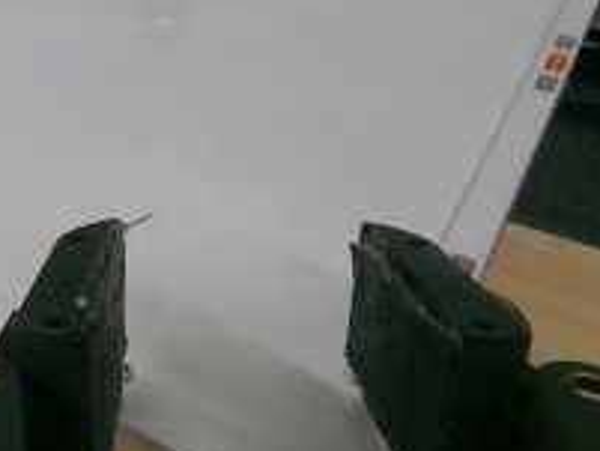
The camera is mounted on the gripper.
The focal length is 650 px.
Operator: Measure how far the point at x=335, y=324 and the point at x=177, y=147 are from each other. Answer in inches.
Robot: About 3 in apart.
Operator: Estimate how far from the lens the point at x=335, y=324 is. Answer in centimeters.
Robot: The camera is 13 cm from the point at x=335, y=324.
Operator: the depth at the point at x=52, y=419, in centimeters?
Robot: It's roughly 7 cm from the lens.
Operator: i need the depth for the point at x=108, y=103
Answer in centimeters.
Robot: It's 18 cm away.
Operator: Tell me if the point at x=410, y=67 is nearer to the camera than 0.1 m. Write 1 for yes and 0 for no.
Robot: 0
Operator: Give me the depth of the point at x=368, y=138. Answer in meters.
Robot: Looks like 0.17 m.
